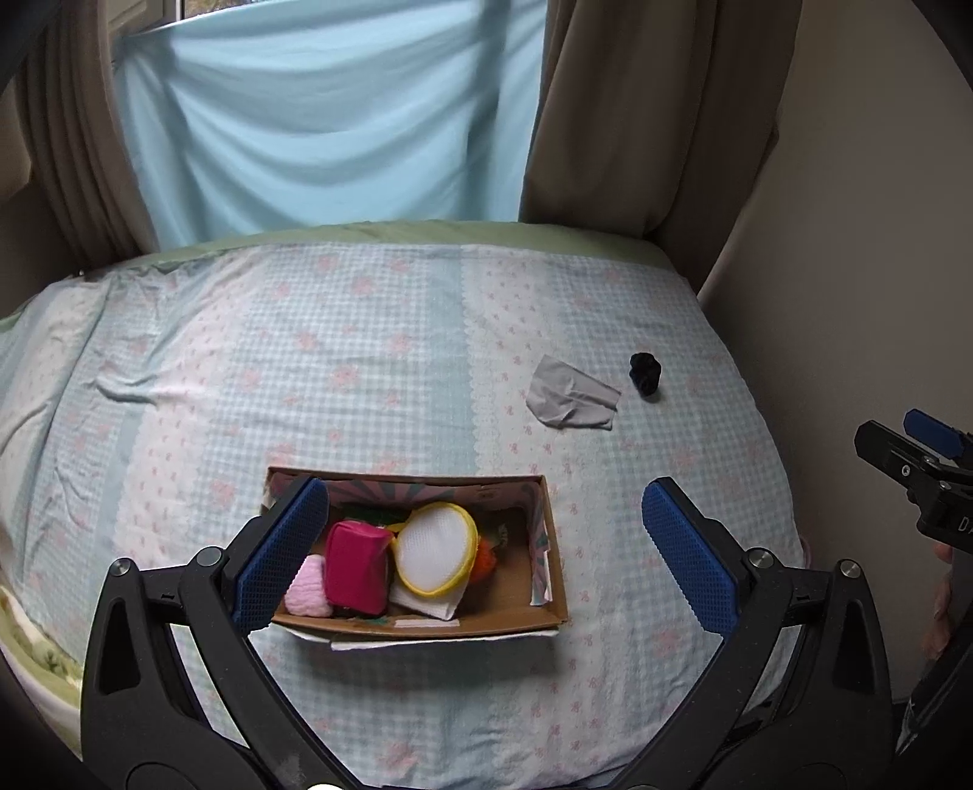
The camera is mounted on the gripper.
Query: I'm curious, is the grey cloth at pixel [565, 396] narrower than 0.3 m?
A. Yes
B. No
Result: A. Yes
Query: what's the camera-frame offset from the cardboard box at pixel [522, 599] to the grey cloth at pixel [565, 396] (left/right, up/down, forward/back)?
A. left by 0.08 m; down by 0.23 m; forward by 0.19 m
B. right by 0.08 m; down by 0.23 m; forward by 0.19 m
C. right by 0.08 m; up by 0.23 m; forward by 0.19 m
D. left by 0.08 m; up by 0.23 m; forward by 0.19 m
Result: C. right by 0.08 m; up by 0.23 m; forward by 0.19 m
